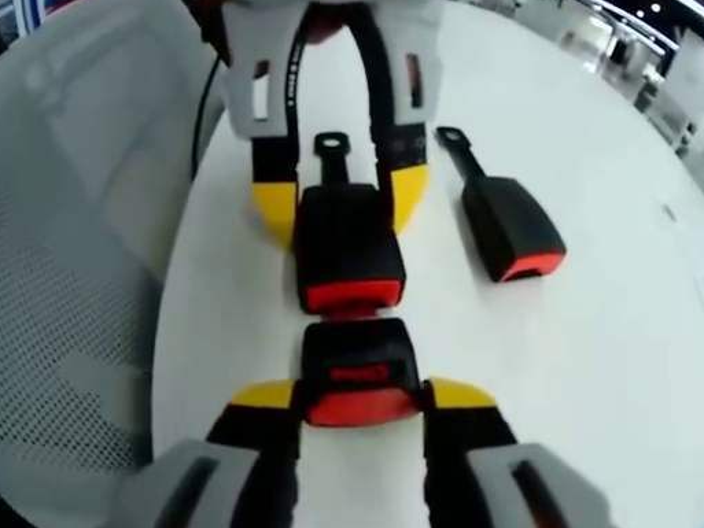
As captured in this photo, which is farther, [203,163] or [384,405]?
[203,163]

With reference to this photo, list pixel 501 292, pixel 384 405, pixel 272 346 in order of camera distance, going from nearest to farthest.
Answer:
pixel 384 405 → pixel 272 346 → pixel 501 292

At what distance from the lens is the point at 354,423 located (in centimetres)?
10.6

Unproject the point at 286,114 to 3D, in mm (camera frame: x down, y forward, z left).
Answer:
(-63, 110, 28)

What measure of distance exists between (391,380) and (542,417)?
10.2 centimetres

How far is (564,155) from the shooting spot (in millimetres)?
249

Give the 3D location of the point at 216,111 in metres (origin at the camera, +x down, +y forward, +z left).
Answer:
(-0.162, 0.256, 0.146)

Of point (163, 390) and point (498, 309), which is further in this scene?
point (498, 309)

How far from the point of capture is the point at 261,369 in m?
0.133

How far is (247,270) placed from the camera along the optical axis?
160 mm

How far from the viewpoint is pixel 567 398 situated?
0.414 ft

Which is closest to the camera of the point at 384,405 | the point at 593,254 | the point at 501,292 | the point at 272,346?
the point at 384,405

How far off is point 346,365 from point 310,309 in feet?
0.119

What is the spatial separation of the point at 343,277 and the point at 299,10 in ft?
0.374

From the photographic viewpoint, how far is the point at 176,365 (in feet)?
0.422

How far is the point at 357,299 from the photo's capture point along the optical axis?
0.443 ft

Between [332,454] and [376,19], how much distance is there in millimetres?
192

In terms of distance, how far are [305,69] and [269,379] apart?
0.346 meters

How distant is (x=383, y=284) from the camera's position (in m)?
0.128

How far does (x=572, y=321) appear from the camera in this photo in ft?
0.497

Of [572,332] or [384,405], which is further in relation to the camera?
[572,332]

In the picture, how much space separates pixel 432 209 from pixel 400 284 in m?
0.083

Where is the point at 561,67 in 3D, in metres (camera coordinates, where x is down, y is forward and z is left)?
(-0.546, 0.513, -0.597)
